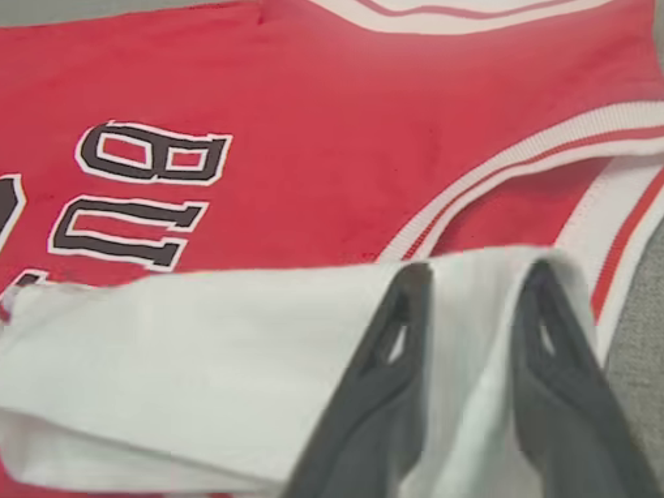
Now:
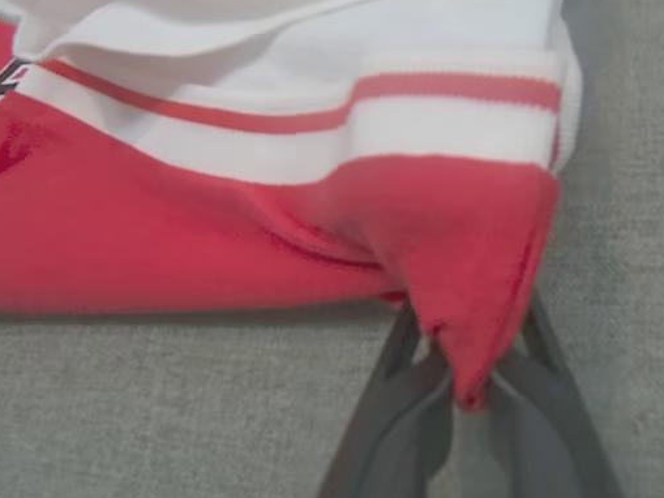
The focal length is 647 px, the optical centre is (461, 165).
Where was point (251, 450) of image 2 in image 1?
out of view
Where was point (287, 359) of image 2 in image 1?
out of view
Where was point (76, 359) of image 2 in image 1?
out of view
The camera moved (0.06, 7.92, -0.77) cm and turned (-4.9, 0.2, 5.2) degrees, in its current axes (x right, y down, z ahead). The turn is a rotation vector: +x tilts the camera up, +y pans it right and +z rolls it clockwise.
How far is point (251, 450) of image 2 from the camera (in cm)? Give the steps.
Same point in image 1: out of view, so can't triangulate
Depth by eye ~ 11.6 cm
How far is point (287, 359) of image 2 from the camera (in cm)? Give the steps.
Same point in image 1: out of view, so can't triangulate
Depth by eye ~ 12.2 cm
